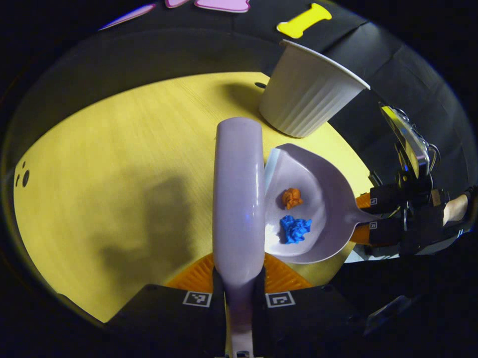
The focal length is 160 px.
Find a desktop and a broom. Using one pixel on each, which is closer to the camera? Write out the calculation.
Desktop: at (118, 164), depth ≈ 18.8 cm
Broom: at (238, 193), depth ≈ 10.5 cm
Comparison: 10.5 < 18.8
Answer: broom
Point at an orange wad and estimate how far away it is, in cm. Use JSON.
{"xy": [292, 197], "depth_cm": 22.7}
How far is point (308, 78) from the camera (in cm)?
18.3
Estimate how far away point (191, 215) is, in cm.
19.5
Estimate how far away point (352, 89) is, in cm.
16.8
